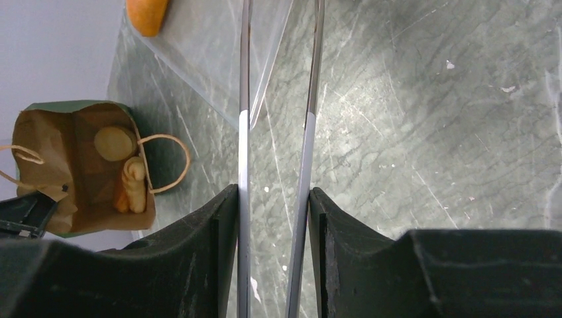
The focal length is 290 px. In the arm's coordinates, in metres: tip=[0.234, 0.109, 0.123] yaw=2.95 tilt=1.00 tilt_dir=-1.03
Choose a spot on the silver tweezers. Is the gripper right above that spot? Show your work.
Silver tweezers: at (301, 205)
Where the gripper would land: (383, 161)
Offset right in the picture: about 0.019 m, ignoring height (the point only appears left of the landing spot because of the viewpoint)
Offset up in the picture: about -0.001 m
Picture right, in the arm's axes = (cos(yaw), sin(yaw)) = (cos(2.95), sin(2.95)) = (-0.982, 0.190)
Picture up, in the arm's axes = (-sin(yaw), cos(yaw)) = (-0.190, -0.982)
Move = offset right * picture right + offset up * picture up = 0.019 * (-0.982, 0.190) + (-0.001) * (-0.190, -0.982) = (-0.018, 0.005) m
Goal = tip + move = (0.234, 0.109) + (-0.018, 0.005) = (0.216, 0.114) m
Length of the move = sqrt((-0.018)^2 + 0.005^2) = 0.019 m
Lined up (within 0.02 m)? 0.019 < 0.02, so yes
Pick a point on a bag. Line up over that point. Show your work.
Bag: at (67, 171)
Where the gripper would land: (383, 161)
Offset right in the picture: about -0.424 m
Offset up in the picture: about -0.057 m
Picture right, in the arm's axes = (cos(yaw), sin(yaw)) = (cos(2.95), sin(2.95)) = (-0.982, 0.190)
Picture up, in the arm's axes = (-sin(yaw), cos(yaw)) = (-0.190, -0.982)
Move = offset right * picture right + offset up * picture up = -0.424 * (-0.982, 0.190) + (-0.057) * (-0.190, -0.982) = (0.427, -0.025) m
Goal = tip + move = (0.234, 0.109) + (0.427, -0.025) = (0.661, 0.084) m
Length of the move = sqrt(0.427^2 + (-0.025)^2) = 0.428 m
Lined up before the move (within 0.02 m)? 0.428 >= 0.02, so no
